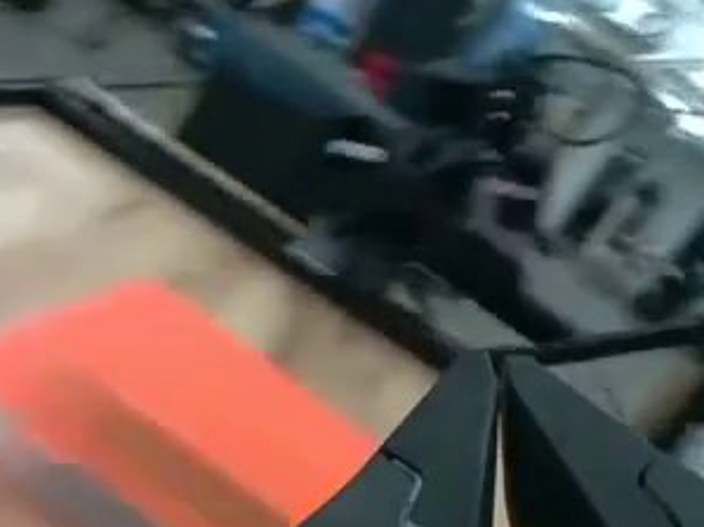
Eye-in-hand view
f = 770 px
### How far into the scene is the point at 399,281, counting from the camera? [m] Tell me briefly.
The point at 399,281 sits about 0.721 m away.

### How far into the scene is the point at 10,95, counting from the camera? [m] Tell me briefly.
The point at 10,95 sits about 0.678 m away.

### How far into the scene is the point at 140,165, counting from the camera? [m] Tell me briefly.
The point at 140,165 sits about 0.718 m away.

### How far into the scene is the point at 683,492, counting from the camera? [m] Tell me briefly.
The point at 683,492 sits about 0.064 m away.

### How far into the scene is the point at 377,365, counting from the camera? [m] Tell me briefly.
The point at 377,365 sits about 0.655 m away.

